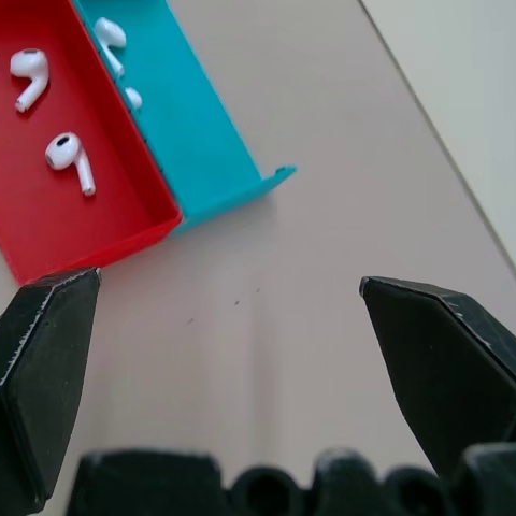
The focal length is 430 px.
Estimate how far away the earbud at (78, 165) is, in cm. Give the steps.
Physical span ~ 2.6 cm
Edge pixels: (52, 140), (93, 180)
Span in pixels = sqrt((93 - 52)**2 + (180 - 140)**2) = 57 px
Distance from the camera = focal length * physical span / span in pixels = 430 * 2.6 / 57 = 19.6 cm
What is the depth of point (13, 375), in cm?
5.9
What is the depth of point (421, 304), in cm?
7.8
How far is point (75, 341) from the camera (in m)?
0.084
